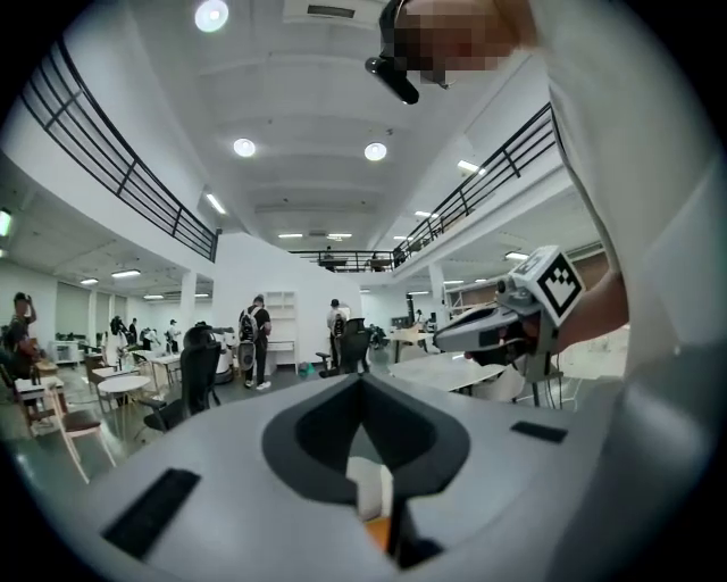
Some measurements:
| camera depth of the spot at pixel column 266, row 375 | 321 cm |
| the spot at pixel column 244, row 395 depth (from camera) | 218 cm |
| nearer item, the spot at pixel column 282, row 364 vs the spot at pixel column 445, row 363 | the spot at pixel column 445, row 363 |
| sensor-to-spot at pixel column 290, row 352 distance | 400 cm |
